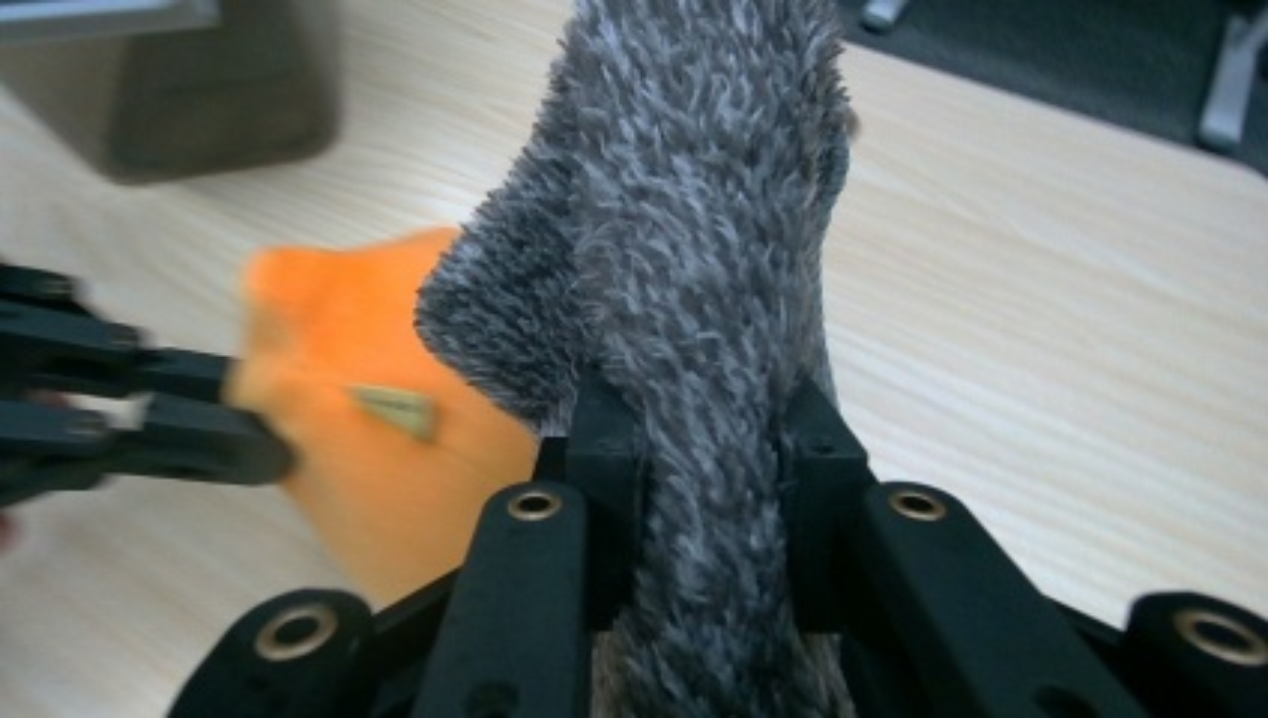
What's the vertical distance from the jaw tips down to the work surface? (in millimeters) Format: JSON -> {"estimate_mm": 145}
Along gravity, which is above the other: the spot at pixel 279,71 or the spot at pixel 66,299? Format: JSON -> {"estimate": "spot at pixel 66,299"}
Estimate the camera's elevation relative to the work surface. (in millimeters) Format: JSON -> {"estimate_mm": 243}
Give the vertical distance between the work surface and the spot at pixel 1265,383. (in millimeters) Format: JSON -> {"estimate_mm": 0}
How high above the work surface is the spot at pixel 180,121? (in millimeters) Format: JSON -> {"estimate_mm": 35}
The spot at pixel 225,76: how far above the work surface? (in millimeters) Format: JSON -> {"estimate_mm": 55}
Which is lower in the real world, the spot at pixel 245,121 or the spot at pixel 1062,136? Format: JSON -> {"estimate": "spot at pixel 1062,136"}
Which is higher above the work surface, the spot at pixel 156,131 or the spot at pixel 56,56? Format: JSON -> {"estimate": "spot at pixel 56,56"}
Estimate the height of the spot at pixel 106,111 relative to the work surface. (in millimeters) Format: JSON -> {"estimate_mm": 45}
